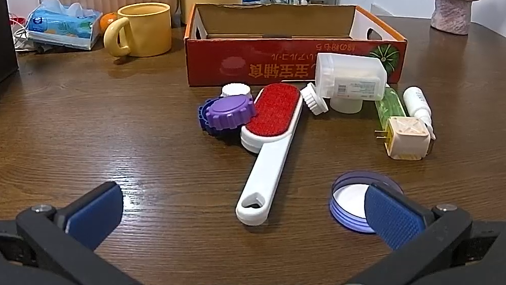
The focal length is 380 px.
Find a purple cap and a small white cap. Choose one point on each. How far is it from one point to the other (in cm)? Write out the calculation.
Purple cap: at (233, 112), depth ≈ 38.8 cm
Small white cap: at (315, 102), depth ≈ 44.6 cm
Offset across the image ≈ 9.5 cm
Depth offset = 44.6 - 38.8 = 5.8 cm
Total distance = √(offset across the image² + depth offset²) = √(9.5² + 5.8²) = 11.1 cm
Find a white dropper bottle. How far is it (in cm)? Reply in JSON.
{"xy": [413, 98], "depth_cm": 45.6}
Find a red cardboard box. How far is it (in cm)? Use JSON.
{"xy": [259, 45], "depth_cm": 51.1}
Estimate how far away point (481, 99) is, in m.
0.513
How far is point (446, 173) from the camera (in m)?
0.354
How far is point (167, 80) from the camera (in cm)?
55.5
